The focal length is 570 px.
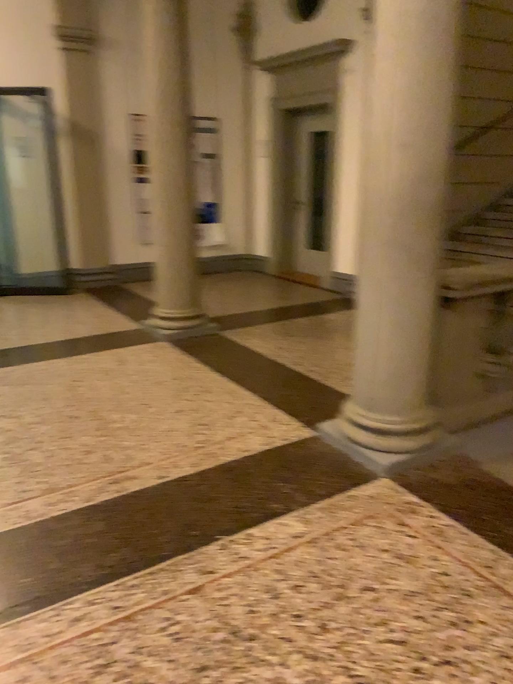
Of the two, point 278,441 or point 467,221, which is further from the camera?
point 278,441

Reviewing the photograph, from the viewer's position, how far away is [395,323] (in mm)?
2756

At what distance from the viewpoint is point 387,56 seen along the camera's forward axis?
8.18 feet

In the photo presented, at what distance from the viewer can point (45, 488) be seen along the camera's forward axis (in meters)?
2.69

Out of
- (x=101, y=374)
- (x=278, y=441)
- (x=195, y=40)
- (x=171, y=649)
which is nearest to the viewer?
(x=171, y=649)

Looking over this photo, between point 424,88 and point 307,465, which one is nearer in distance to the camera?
point 424,88

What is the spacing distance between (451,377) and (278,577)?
1345 millimetres

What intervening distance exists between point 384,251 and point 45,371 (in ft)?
9.04

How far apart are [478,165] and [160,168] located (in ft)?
9.96

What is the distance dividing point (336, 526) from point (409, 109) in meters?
1.83

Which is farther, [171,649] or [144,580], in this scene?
[144,580]

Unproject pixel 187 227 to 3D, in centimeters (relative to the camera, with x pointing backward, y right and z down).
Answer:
(-491, -59, -93)

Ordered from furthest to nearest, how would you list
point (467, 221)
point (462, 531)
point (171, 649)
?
point (467, 221)
point (462, 531)
point (171, 649)

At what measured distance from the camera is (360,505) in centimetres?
253

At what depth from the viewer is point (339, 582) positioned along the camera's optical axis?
6.77 ft

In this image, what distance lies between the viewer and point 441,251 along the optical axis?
263 cm

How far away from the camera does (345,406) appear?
3.31 metres

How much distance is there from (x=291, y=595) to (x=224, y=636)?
29 cm

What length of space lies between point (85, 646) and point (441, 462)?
1.81 metres

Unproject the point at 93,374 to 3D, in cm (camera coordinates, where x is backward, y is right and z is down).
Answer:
(-417, -119, 29)

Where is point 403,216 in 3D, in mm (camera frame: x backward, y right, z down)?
(-2619, 682, -544)

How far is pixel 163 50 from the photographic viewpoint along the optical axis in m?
4.54

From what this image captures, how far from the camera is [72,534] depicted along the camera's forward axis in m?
2.35
